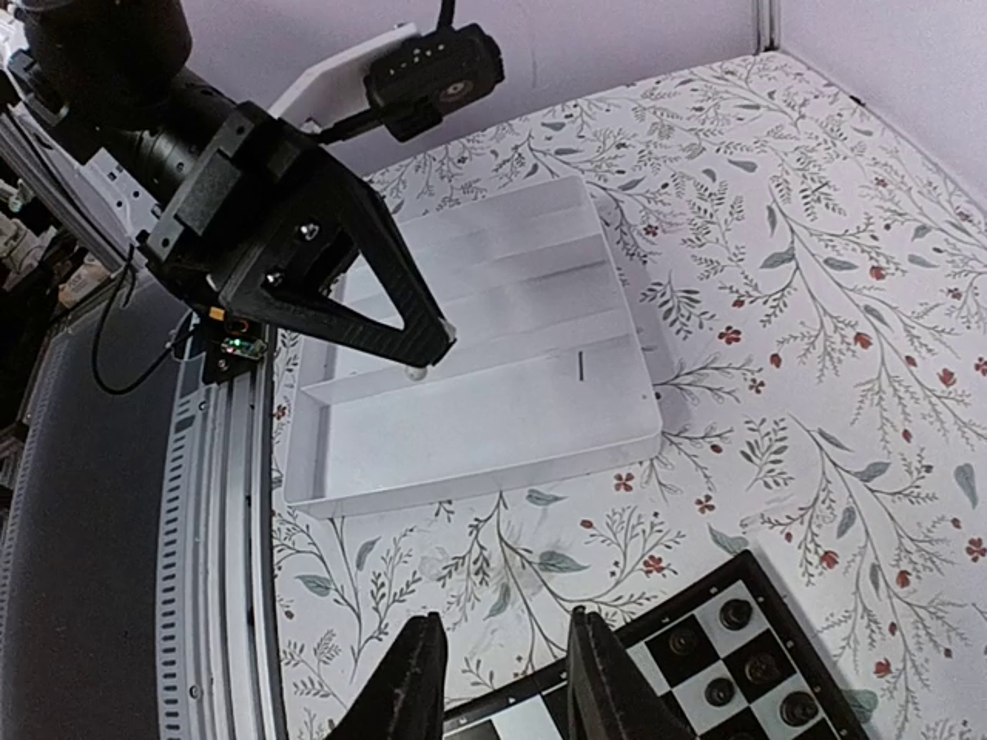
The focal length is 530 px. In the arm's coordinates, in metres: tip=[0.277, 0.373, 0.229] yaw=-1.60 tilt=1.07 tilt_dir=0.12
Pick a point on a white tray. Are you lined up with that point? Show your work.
White tray: pixel (540, 396)
Going straight down, the gripper lands at: (600, 666)
Offset right in the picture ≈ -0.026 m
Offset up in the picture ≈ 0.187 m
Picture right, in the arm's axes = (cos(yaw), sin(yaw)) = (cos(-1.60), sin(-1.60)) = (-0.029, -1.000)
Picture up, in the arm's axes = (-sin(yaw), cos(yaw)) = (1.000, -0.029)
Move = offset right × picture right + offset up × picture up = -0.026 × (-0.029, -1.000) + 0.187 × (1.000, -0.029) = (0.188, 0.021) m
New position = tip + move = (0.277, 0.373) + (0.188, 0.021) = (0.465, 0.394) m
Distance to move = √(0.188² + 0.021²) = 0.189 m
Lined up (within 0.02 m)? 0.189 ≥ 0.02, so no
